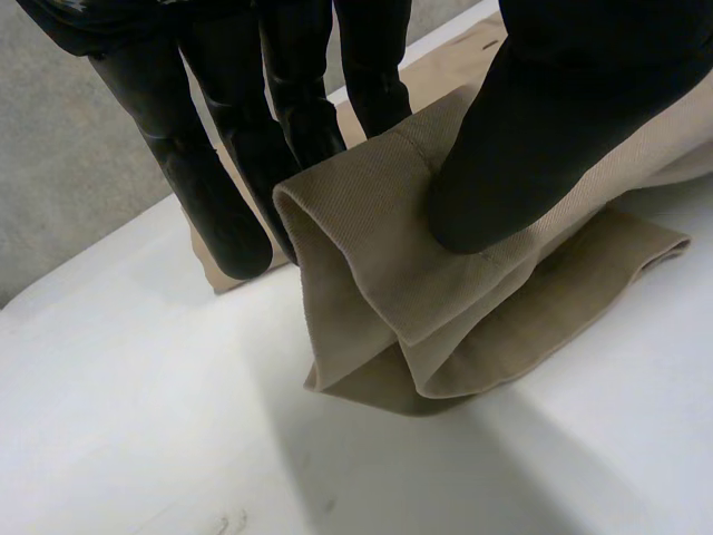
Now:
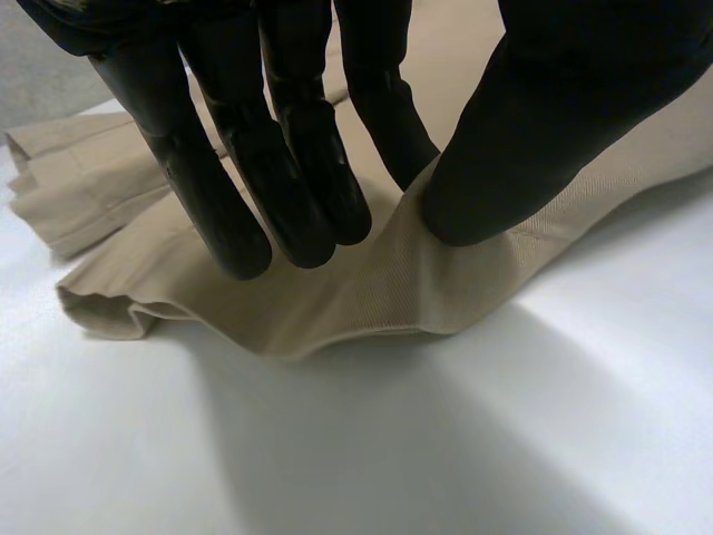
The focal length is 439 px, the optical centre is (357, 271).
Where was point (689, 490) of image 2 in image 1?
out of view
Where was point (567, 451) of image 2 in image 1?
out of view
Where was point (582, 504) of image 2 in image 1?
out of view
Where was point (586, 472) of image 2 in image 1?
out of view
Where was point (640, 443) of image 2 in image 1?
out of view
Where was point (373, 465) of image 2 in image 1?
out of view
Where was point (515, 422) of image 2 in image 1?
out of view
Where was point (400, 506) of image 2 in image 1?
out of view
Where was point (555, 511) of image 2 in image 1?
out of view
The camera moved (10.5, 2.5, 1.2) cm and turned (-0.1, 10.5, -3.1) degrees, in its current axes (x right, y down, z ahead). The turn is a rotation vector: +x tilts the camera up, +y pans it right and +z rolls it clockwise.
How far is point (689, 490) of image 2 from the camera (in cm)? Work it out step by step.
Same point in image 1: out of view, so can't triangulate
Depth ≈ 16.9 cm
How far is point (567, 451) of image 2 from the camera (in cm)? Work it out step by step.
Same point in image 1: out of view, so can't triangulate
Depth ≈ 18.5 cm
